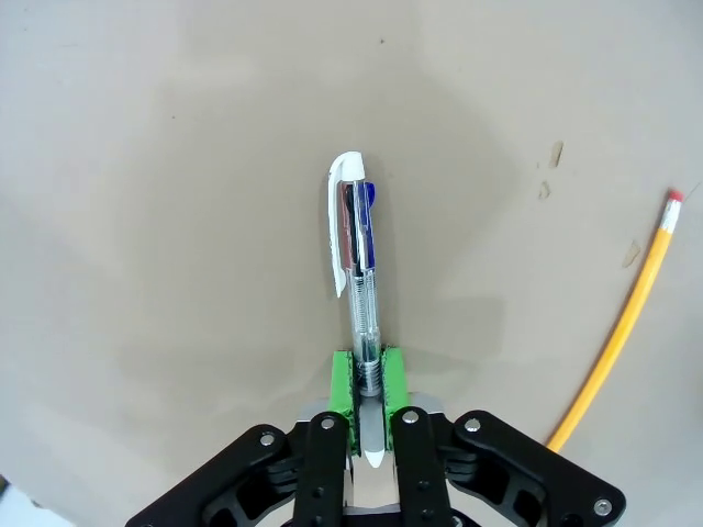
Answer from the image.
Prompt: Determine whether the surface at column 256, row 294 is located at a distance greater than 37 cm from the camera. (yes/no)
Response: no

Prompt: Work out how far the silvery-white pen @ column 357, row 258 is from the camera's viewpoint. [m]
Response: approx. 0.129 m

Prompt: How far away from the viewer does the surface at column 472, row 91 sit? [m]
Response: approx. 0.120 m

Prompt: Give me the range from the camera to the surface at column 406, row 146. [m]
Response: approx. 0.128 m

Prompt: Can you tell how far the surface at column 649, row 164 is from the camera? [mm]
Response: approx. 125 mm

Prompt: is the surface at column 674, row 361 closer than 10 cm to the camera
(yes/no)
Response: no

